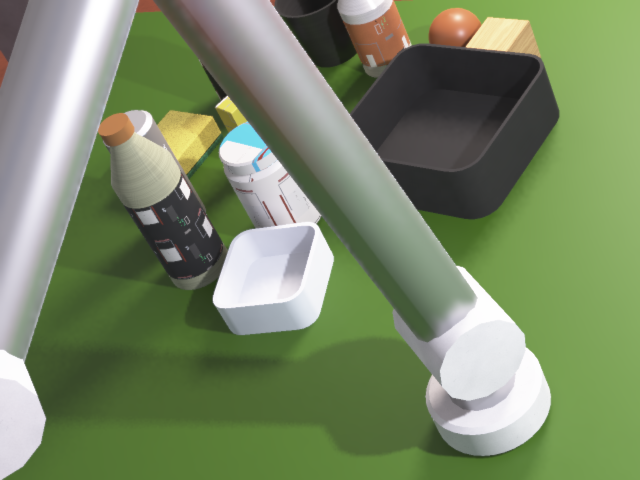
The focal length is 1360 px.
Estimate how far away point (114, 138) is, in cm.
121.2
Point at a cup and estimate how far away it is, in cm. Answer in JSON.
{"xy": [318, 30], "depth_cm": 145.5}
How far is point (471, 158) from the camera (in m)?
1.299
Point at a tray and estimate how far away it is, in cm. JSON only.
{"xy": [274, 279], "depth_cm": 128.1}
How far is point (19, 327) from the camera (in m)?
0.698
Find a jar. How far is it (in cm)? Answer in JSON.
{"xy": [263, 181], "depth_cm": 125.8}
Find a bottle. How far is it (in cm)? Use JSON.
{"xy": [163, 206], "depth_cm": 124.9}
